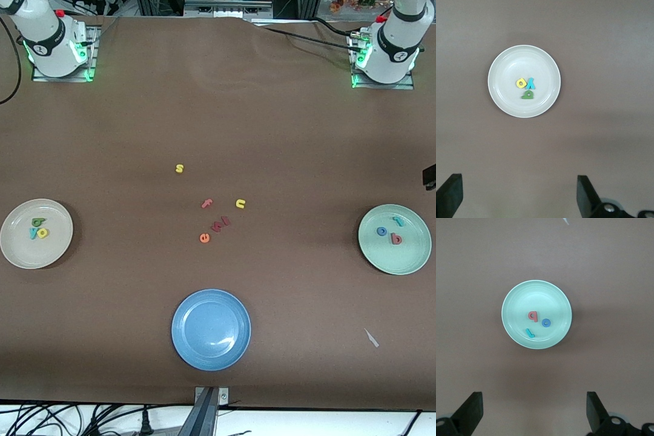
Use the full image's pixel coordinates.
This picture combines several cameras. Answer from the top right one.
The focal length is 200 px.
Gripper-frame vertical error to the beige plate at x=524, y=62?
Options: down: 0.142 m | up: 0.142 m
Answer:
up: 0.142 m
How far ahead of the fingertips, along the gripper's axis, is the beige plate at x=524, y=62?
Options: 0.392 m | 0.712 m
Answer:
0.392 m
